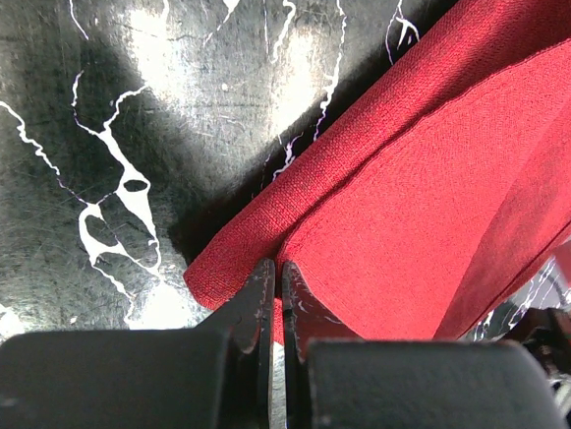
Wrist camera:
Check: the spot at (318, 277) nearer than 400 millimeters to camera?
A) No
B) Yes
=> B
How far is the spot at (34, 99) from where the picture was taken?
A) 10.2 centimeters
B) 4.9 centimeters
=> A
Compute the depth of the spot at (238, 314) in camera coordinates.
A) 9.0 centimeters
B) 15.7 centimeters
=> A
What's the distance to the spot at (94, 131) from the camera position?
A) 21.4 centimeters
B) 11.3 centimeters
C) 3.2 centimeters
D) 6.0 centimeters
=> B
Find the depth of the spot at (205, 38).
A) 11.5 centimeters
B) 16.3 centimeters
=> A
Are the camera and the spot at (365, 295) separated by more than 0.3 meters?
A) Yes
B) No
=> B
